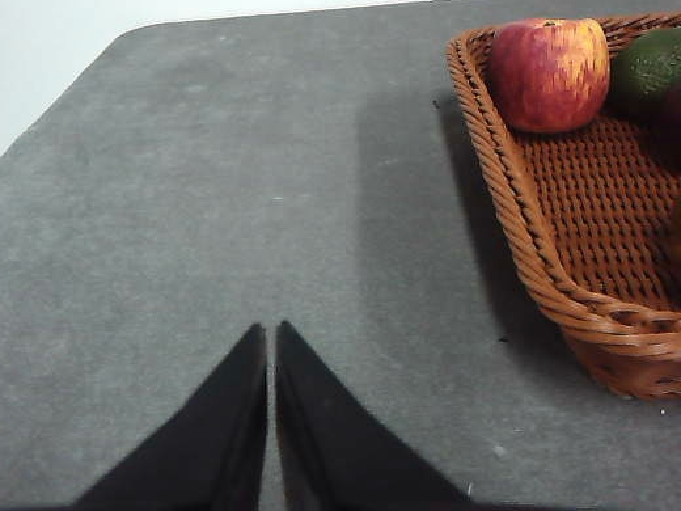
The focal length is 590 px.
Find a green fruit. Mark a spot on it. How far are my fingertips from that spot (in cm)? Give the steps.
Where the fingertips would meet: pixel (276, 340), depth ≈ 12.3 cm
Green fruit: pixel (644, 71), depth ≈ 35.7 cm
Ahead = object depth - fingertip depth = 35.7 - 12.3 = 23.4 cm
Right of the fingertips ≈ 22.2 cm
Down from the fingertips ≈ -10.5 cm
Distance = sqrt(ahead^2 + right^2 + down^2) = sqrt(23.4^2 + 22.2^2 + (-10.5)^2) = 33.9 cm
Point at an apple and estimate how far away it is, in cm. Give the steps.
Location: (548, 64)
Edges: (549, 18), (549, 132)
Size in pixels = 132 - 18 = 114 px
True size ≈ 6.7 cm
Distance from the camera = focal length * true size / size in pixels = 590 * 6.7 / 114 = 34.7 cm
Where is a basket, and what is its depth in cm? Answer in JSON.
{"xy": [583, 197], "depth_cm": 32.4}
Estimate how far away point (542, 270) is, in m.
0.210
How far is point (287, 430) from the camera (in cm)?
10.2
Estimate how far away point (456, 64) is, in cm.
37.1
